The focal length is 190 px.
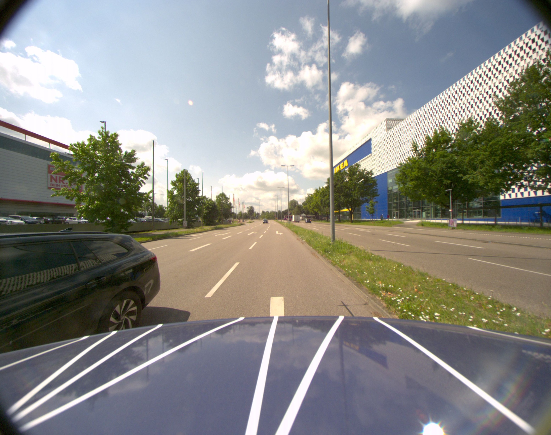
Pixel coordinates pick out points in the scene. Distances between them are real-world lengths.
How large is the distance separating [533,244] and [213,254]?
724 inches

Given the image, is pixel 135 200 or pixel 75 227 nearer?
pixel 135 200

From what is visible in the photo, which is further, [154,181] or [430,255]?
[154,181]

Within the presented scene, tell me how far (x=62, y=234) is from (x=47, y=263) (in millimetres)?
25156

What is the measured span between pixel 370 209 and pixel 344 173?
12951 millimetres

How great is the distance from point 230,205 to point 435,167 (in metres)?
48.9

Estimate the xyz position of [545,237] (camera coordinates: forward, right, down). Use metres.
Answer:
(14.30, 19.84, 1.28)

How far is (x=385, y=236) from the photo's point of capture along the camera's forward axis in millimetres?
17076

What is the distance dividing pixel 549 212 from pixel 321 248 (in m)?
39.7

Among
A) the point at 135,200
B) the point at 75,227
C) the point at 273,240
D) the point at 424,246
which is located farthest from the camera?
the point at 75,227

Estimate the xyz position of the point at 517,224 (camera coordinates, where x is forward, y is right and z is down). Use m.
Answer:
(27.09, 33.66, 0.67)

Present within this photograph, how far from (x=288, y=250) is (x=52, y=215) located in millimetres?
91045

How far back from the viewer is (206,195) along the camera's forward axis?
3594cm

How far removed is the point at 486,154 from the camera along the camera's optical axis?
57.3 ft

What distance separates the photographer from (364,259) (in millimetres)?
6526

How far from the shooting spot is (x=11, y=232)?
15.1 metres

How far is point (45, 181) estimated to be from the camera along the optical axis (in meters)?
62.9

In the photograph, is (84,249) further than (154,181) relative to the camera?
No

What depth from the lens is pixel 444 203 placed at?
28.0m

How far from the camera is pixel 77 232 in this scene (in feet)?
66.8

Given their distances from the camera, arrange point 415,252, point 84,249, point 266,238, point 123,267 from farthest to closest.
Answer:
point 266,238 > point 415,252 > point 123,267 > point 84,249

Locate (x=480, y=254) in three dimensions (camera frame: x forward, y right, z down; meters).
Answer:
(8.67, 9.15, 1.57)

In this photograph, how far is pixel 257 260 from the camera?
7.85m
